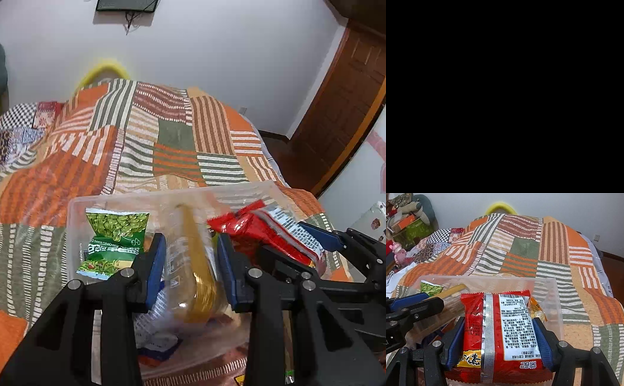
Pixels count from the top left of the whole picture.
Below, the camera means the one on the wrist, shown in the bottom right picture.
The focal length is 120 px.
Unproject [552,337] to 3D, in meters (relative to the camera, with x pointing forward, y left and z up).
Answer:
(0.083, -0.036, -0.036)

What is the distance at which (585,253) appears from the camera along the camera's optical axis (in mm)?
400

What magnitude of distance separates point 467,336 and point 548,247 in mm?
474

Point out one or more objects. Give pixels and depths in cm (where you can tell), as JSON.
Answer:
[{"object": "green pea snack packet", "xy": [430, 288], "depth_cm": 18.1}, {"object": "red snack packet", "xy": [498, 337], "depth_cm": 8.9}, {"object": "biscuit sleeve", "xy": [451, 305], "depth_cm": 14.7}, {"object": "clear plastic bin", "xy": [558, 301]}]

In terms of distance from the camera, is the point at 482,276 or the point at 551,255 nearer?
the point at 482,276

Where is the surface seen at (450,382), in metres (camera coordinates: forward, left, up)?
(0.139, 0.085, -0.150)

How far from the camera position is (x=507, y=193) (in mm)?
1037

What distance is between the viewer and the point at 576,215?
107.2 cm

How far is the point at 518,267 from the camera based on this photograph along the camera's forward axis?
16.33 inches

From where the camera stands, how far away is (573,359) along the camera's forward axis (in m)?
0.058

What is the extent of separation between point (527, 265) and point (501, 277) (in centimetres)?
25.6

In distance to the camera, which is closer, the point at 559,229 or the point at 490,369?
the point at 490,369

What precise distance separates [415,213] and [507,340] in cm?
178.5

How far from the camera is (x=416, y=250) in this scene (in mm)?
832

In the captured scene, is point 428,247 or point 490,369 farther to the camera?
point 428,247

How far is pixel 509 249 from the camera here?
0.446 m

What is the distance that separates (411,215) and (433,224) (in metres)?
0.371

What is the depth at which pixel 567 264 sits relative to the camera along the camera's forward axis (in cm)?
40.9
